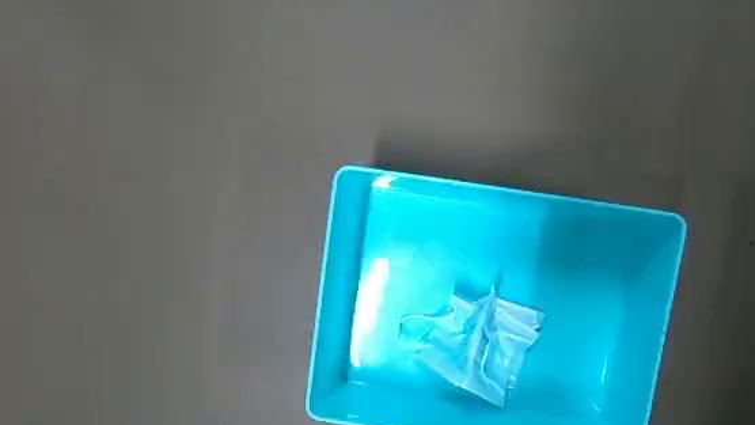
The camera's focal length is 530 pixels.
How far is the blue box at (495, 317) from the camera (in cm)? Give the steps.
True size ≈ 32.4 cm
Edge pixels: (320, 290), (664, 343)
Size in pixels = √((664 - 320)² + (343 - 290)²) = 348 px
Distance = focal length · true size / size in pixels = 530 · 32.4 / 348 = 49.3 cm
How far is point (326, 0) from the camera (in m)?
0.56
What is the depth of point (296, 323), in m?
0.60
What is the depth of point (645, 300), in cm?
52.8
